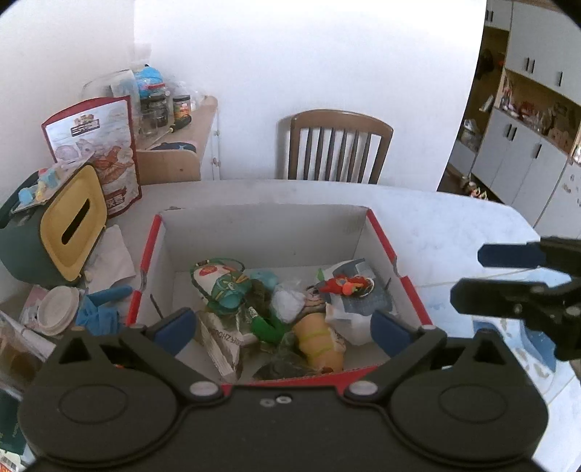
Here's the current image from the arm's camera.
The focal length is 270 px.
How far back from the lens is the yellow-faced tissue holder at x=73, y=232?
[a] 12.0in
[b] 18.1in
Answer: [a] 12.0in
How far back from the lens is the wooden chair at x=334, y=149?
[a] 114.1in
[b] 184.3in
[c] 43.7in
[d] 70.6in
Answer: [c] 43.7in
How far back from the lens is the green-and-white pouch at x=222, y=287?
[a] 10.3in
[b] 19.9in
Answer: [a] 10.3in
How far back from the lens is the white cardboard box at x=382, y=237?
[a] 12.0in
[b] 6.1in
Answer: [a] 12.0in
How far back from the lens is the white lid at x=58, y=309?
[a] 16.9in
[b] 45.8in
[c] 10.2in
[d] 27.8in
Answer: [c] 10.2in
